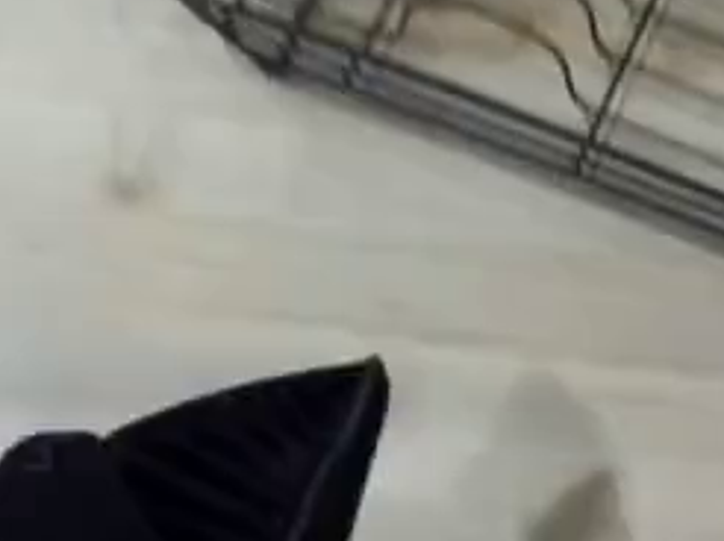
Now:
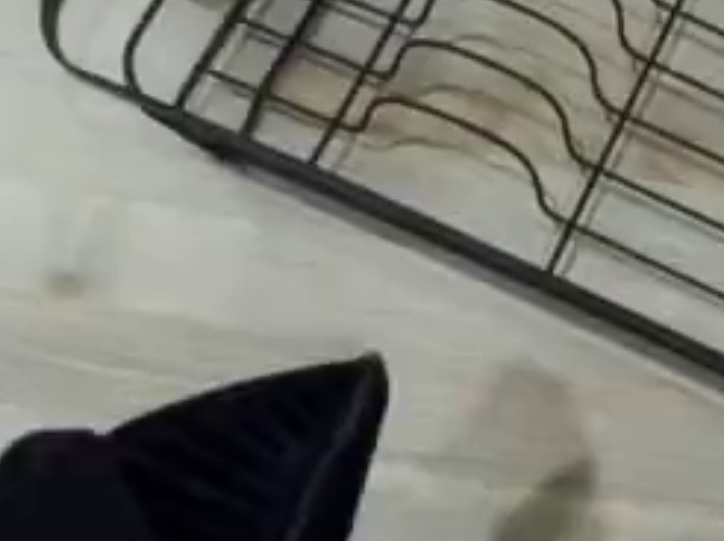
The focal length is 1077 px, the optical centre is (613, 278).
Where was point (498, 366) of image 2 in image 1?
[538, 255]
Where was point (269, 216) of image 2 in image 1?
[315, 122]
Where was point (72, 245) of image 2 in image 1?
[132, 156]
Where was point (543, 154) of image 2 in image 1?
[573, 48]
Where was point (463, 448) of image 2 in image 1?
[508, 328]
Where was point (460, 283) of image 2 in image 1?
[499, 177]
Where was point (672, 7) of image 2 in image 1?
out of view
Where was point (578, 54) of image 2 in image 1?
out of view
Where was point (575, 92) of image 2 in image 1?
out of view
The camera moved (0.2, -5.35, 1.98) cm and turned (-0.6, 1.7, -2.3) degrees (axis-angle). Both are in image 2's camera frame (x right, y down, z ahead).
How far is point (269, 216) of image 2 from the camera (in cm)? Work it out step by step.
Match in image 1: (315, 122)
Lens distortion: small
Corrected for the turn = (315, 122) rotated by (0.6, -1.7, 2.3) degrees = (287, 96)
Shift in y = 96 − 216 = -120 px
Pixels from centre = 96 − 278 = -182 px
Depth = (focal length × move down − pixels from centre × move ahead) / shift = (1077 × (-5.35) − (-182) × 1.98) / (-120) = (-5761.95 − (-360.36)) / (-120) = -5401.59 / (-120) = 45.0 cm
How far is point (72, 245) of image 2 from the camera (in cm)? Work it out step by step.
Match in image 1: (132, 156)
Lens distortion: small
Corrected for the turn = (132, 156) rotated by (0.6, -1.7, 2.3) degrees = (98, 123)
Shift in y = 123 − 245 = -122 px
Pixels from centre = 123 − 278 = -155 px
Depth = (focal length × move down − pixels from centre × move ahead) / shift = (1077 × (-5.35) − (-155) × 1.98) / (-122) = (-5761.95 − (-306.9)) / (-122) = -5455.05 / (-122) = 44.7 cm
